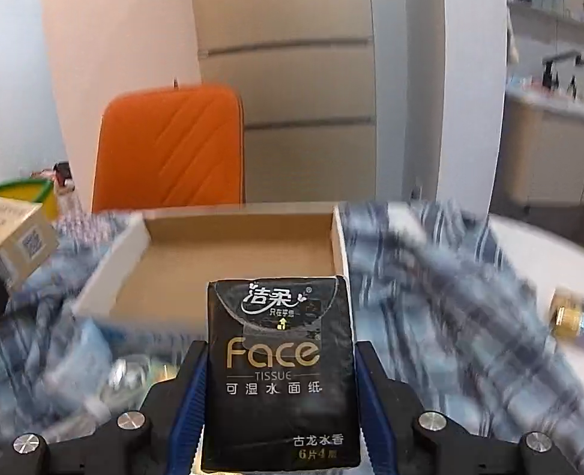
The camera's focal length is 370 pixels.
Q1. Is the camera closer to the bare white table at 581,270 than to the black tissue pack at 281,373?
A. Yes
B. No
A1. B. No

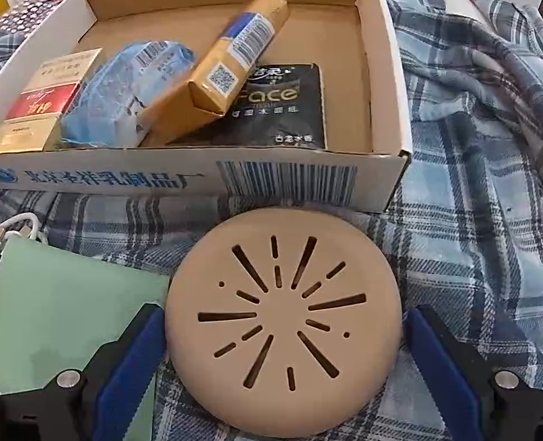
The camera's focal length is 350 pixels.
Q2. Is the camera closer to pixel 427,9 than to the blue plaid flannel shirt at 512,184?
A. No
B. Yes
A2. A. No

